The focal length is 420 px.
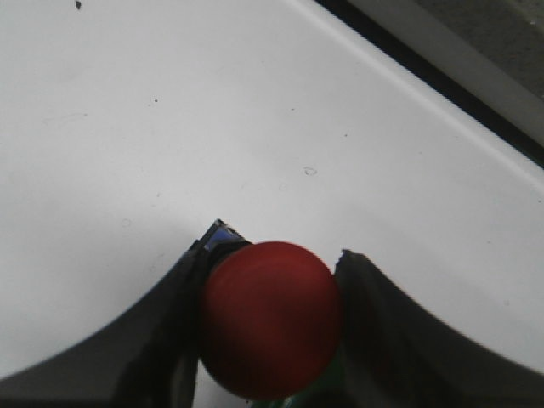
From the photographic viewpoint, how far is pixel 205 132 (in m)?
0.282

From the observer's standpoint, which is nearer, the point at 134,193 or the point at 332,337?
the point at 332,337

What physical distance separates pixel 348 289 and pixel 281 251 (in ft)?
0.061

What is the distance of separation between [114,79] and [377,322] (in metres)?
0.248

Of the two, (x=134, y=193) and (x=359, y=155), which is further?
(x=359, y=155)

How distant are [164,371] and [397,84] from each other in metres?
0.307

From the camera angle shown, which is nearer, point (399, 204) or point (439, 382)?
point (439, 382)

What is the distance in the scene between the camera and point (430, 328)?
7.4 centimetres

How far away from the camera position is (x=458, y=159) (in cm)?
33.2

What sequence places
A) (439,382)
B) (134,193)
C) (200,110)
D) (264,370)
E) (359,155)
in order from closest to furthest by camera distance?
(439,382) < (264,370) < (134,193) < (200,110) < (359,155)

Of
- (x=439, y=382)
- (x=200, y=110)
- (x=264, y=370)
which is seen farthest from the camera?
(x=200, y=110)

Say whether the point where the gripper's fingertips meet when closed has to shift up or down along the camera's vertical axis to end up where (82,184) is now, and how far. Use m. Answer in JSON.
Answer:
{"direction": "up", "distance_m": 0.034}

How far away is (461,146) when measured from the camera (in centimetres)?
33.5

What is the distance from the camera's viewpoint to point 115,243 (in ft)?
0.833

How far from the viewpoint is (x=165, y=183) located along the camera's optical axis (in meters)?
0.269

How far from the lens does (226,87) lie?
292mm

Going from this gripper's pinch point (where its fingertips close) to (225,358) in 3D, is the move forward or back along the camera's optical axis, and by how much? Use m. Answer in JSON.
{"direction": "back", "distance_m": 0.019}

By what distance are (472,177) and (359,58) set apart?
0.421 feet

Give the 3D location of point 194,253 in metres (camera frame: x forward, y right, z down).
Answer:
(0.112, -0.021, 0.018)

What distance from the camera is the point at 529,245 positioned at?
0.335 metres

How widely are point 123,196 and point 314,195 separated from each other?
0.127 metres

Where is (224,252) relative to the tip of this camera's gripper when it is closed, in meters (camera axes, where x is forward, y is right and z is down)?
(0.016, -0.015, -0.012)

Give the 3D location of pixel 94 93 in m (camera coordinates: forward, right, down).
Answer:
(0.267, -0.113, -0.059)

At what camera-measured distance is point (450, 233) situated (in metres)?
0.318

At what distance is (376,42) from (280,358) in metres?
0.290

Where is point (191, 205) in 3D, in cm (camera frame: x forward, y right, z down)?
(27.0, -5.2, 1.2)

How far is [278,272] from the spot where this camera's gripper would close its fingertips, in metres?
0.019
